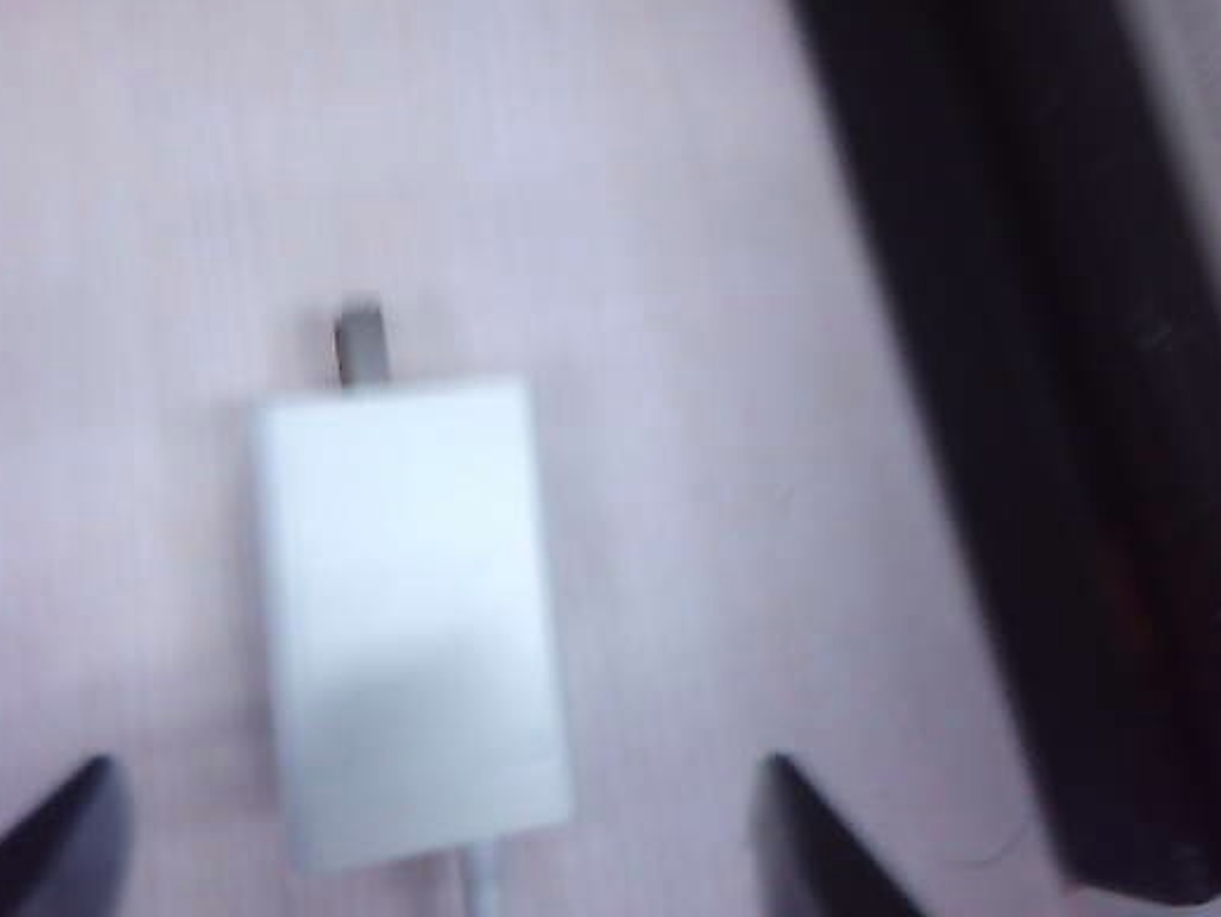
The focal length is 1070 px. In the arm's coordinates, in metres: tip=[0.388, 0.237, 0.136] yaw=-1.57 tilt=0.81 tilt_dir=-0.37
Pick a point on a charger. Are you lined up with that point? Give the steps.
Charger: pixel (408, 611)
Spot straight below the gripper: (330, 686)
Error right in the image ≈ 0.011 m
Error up in the image ≈ 0.010 m
Image right, in the arm's axes = (cos(yaw), sin(yaw)) = (cos(-1.57), sin(-1.57)) = (0.001, -1.000)
Image up, in the arm's axes = (-sin(yaw), cos(yaw)) = (1.000, 0.001)
Move = error right × image right + error up × image up = 0.011 × (0.001, -1.000) + 0.010 × (1.000, 0.001) = (0.010, -0.011) m
Target = tip + move = (0.388, 0.237) + (0.010, -0.011) = (0.398, 0.226) m
Distance to move = √(0.010² + (-0.011)²) = 0.015 m
Lined up (within 0.02 m)? 0.015 < 0.02, so yes
